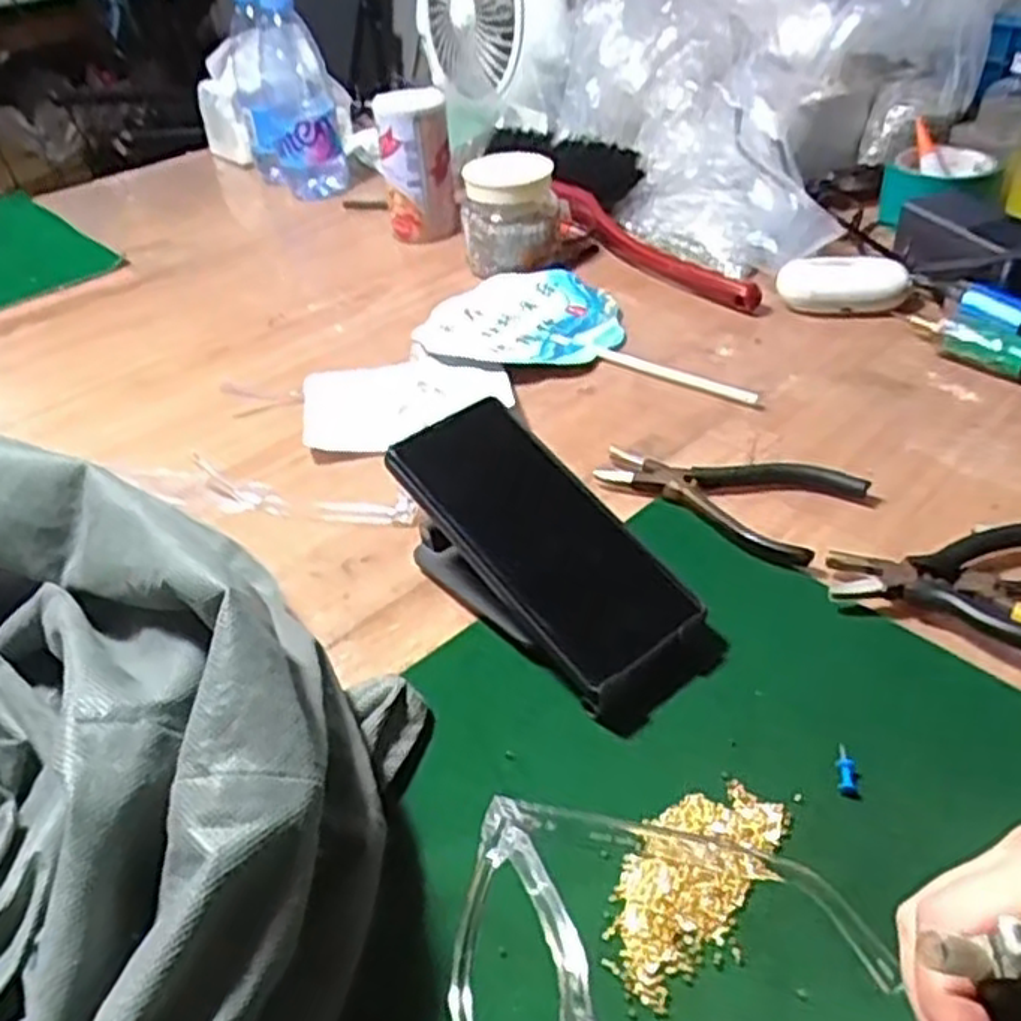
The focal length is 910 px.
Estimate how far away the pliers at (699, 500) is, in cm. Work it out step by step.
Edges: (593, 473), (870, 486)
True span parallel to the image plane ≈ 16.1 cm
Apparent span = √((870 - 593)² + (486 - 473)²) = 277 px
Depth = focal length × true span / apparent span = 910 × 16.1 / 277 = 52.9 cm
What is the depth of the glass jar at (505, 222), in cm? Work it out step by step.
Edges: (512, 151), (512, 272)
True span parallel to the image plane ≈ 10.2 cm
Apparent span = 272 - 151 = 121 px
Depth = focal length × true span / apparent span = 910 × 10.2 / 121 = 76.7 cm
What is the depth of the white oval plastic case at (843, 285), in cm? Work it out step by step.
Edges: (775, 287), (912, 284)
True span parallel to the image plane ≈ 10.5 cm
Apparent span = √((912 - 775)² + (287 - 284)²) = 137 px
Depth = focal length × true span / apparent span = 910 × 10.5 / 137 = 69.7 cm
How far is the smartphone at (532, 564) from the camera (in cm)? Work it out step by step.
Edges: (411, 436), (670, 695)
True span parallel to the image plane ≈ 18.6 cm
Apparent span = √((670 - 411)² + (695 - 436)²) = 366 px
Depth = focal length × true span / apparent span = 910 × 18.6 / 366 = 46.2 cm
